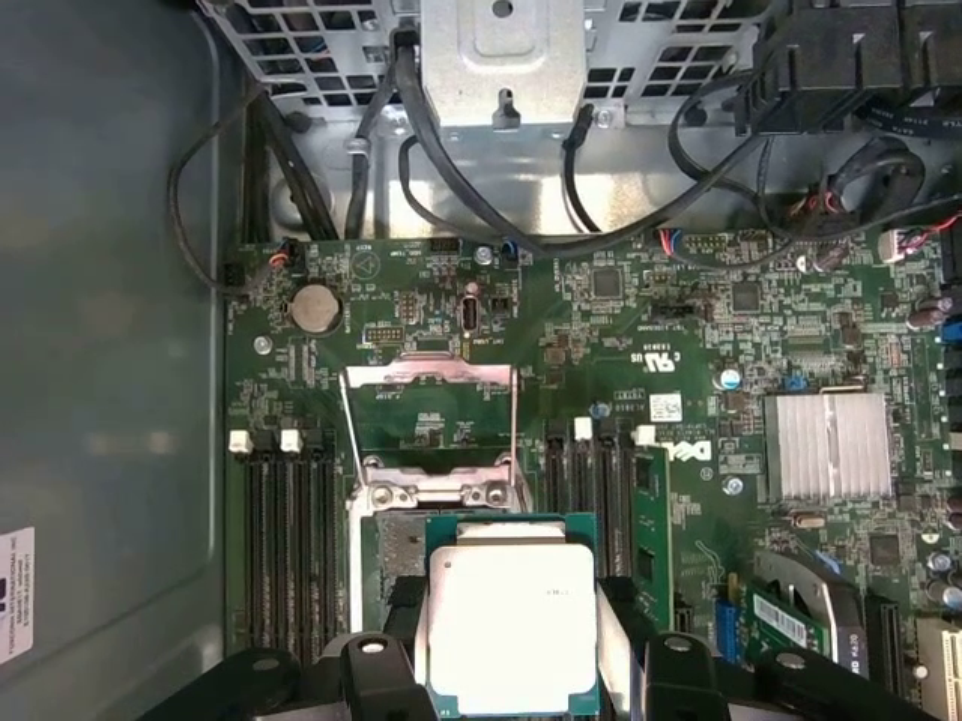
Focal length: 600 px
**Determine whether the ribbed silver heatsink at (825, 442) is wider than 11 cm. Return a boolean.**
false

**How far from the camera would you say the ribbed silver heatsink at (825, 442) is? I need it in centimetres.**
23

